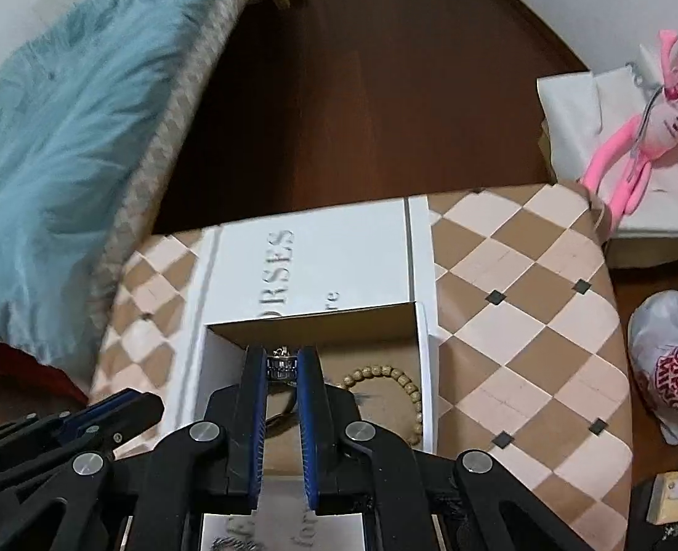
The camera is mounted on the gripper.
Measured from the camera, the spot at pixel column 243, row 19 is 188 cm away.
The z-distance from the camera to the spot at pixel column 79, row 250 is 44 cm.
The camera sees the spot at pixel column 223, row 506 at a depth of 6 cm.
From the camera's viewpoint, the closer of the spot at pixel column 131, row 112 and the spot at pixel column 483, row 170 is the spot at pixel column 131, row 112.
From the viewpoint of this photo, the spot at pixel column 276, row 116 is 127 cm away.
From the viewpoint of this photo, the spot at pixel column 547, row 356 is 28 cm away.
